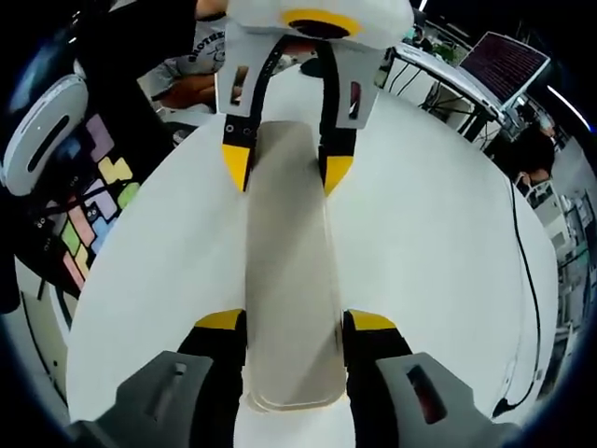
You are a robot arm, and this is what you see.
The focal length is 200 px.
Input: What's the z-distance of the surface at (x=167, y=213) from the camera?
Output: Around 15.9cm.
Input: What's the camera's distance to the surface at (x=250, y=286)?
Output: I'd say 11.3cm.
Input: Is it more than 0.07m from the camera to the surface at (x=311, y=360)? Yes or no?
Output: yes
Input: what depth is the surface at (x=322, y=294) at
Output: It's about 11.3cm away.
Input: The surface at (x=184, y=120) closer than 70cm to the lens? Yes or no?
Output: yes
